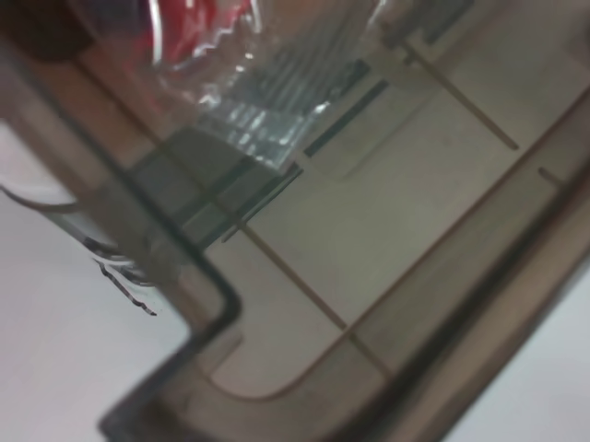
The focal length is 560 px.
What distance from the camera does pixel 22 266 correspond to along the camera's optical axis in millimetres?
347

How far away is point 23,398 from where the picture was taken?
34.3 centimetres

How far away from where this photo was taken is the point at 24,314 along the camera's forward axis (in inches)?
13.62

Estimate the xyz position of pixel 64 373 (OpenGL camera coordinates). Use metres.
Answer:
(-0.139, -0.088, -0.345)

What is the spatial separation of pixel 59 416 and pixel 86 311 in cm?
6.4

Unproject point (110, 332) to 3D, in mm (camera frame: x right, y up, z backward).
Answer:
(-112, -64, -346)

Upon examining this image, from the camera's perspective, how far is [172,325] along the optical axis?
34.8cm

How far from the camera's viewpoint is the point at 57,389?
1.128ft

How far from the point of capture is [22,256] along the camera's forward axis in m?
0.348

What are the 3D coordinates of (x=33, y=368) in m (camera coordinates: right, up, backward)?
(-0.157, -0.086, -0.344)

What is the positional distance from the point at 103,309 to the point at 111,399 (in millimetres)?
54

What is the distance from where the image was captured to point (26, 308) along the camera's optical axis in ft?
1.136

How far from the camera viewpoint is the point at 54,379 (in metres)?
0.344

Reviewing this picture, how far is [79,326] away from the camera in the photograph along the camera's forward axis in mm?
346
